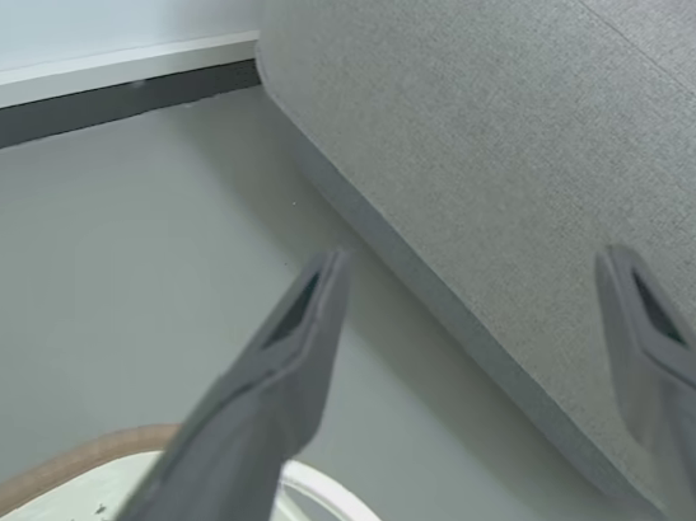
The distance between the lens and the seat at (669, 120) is 12 inches.
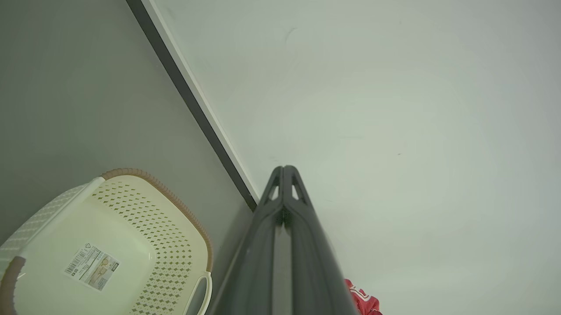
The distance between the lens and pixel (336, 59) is 20 inches.
